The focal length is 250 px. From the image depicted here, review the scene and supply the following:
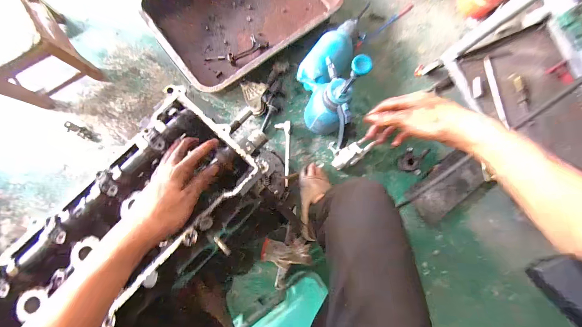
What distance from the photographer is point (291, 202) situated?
874 mm

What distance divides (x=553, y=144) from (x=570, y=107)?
15.3 cm

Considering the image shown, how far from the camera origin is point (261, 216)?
0.872 metres

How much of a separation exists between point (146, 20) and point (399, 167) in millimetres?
1045

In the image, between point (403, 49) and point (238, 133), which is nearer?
point (238, 133)

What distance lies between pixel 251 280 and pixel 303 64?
781 mm

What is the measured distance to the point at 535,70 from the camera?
970 mm

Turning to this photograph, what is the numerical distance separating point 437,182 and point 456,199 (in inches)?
3.45

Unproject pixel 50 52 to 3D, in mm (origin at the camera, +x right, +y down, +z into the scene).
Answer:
(-716, -331, 736)

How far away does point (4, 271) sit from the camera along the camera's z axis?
330mm

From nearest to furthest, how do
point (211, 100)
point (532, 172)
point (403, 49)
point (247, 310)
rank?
1. point (532, 172)
2. point (247, 310)
3. point (211, 100)
4. point (403, 49)

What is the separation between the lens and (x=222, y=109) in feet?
3.061

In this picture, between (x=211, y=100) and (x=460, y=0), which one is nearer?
(x=211, y=100)

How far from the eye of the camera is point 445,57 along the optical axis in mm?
925

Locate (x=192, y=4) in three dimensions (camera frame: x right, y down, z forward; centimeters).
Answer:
(-36.8, -59.3, 92.1)

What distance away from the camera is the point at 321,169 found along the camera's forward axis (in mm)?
910

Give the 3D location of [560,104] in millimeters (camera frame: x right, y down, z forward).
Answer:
(1049, -232, 964)

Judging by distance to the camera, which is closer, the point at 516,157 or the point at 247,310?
the point at 516,157

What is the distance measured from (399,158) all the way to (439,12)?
665 mm

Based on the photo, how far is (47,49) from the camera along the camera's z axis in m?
0.727

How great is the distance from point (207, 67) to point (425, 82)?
2.809ft

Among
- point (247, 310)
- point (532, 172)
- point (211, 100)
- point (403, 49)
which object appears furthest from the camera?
point (403, 49)

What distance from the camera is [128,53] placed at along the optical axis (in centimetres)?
94.2
